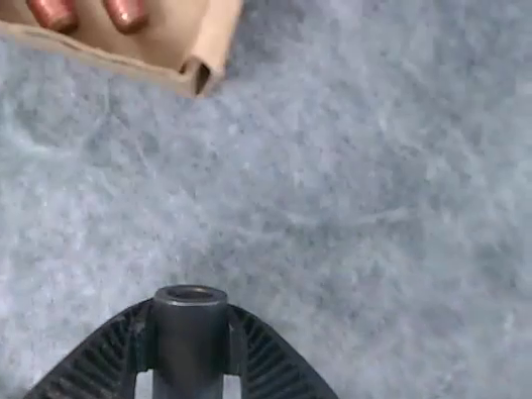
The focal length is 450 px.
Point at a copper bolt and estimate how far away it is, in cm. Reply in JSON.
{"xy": [55, 15], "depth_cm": 11.5}
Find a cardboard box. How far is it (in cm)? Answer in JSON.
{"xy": [181, 53], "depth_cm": 12.4}
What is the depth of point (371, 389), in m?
0.14
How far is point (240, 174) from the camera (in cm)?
12.5
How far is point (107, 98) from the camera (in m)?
0.12
